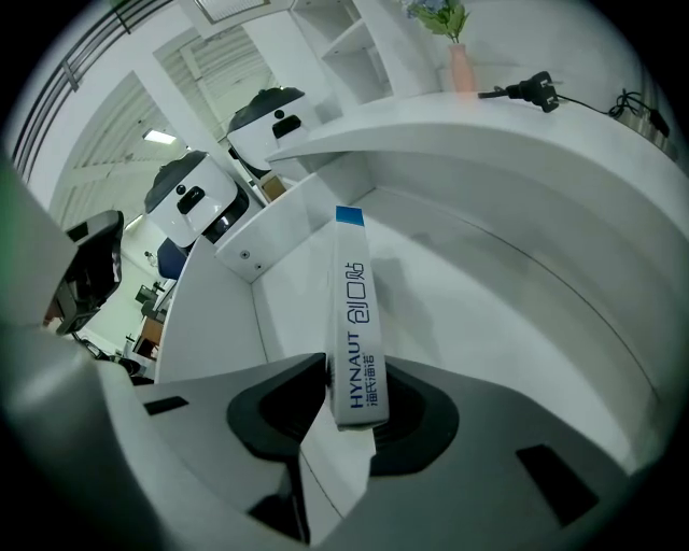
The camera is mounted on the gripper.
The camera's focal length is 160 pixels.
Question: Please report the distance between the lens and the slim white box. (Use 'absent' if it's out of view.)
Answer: 3.7 inches.

